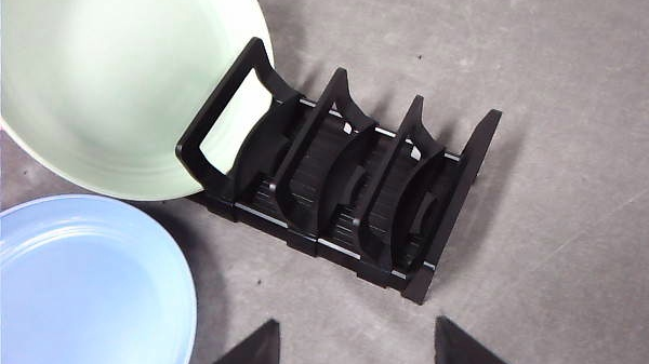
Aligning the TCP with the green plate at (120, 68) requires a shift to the left.
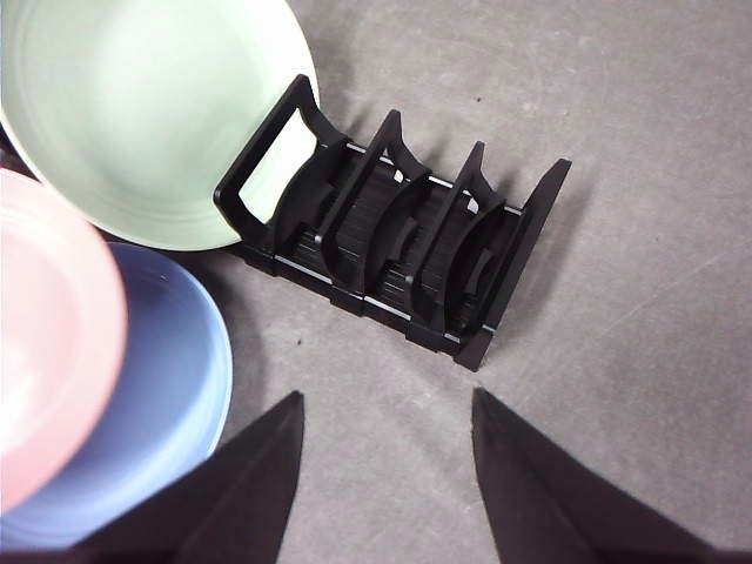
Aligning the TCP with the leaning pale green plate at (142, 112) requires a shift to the left.
